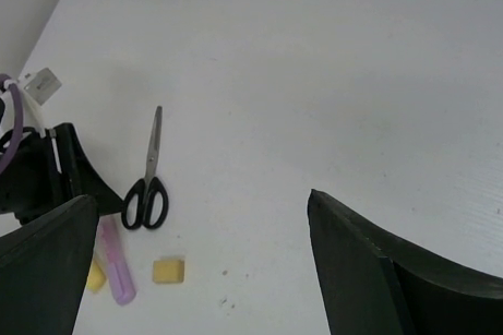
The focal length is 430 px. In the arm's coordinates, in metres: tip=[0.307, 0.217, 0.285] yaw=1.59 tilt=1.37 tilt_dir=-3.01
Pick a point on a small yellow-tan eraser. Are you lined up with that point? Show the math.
Small yellow-tan eraser: pixel (167, 271)
Where the gripper would land if lowered vertically: (370, 296)
Offset right in the picture ≈ -0.197 m
Offset up in the picture ≈ 0.040 m
Picture right, in the arm's axes = (cos(yaw), sin(yaw)) = (cos(1.59), sin(1.59)) = (-0.019, 1.000)
Picture up, in the arm's axes = (-sin(yaw), cos(yaw)) = (-1.000, -0.019)
Move = offset right × picture right + offset up × picture up = -0.197 × (-0.019, 1.000) + 0.040 × (-1.000, -0.019) = (-0.036, -0.198) m
Goal = tip + move = (0.307, 0.217) + (-0.036, -0.198) = (0.271, 0.019) m
Length of the move = √((-0.036)² + (-0.198)²) = 0.201 m
Lined up (within 0.02 m)? 0.201 ≥ 0.02, so no
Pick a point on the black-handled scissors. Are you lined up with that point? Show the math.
Black-handled scissors: pixel (147, 188)
Where the gripper would land if lowered vertically: (370, 296)
Offset right in the picture ≈ -0.230 m
Offset up in the picture ≈ 0.138 m
Picture right, in the arm's axes = (cos(yaw), sin(yaw)) = (cos(1.59), sin(1.59)) = (-0.019, 1.000)
Picture up, in the arm's axes = (-sin(yaw), cos(yaw)) = (-1.000, -0.019)
Move = offset right × picture right + offset up × picture up = -0.230 × (-0.019, 1.000) + 0.138 × (-1.000, -0.019) = (-0.134, -0.233) m
Goal = tip + move = (0.307, 0.217) + (-0.134, -0.233) = (0.173, -0.016) m
Length of the move = √((-0.134)² + (-0.233)²) = 0.269 m
Lined up (within 0.02 m)? 0.269 ≥ 0.02, so no
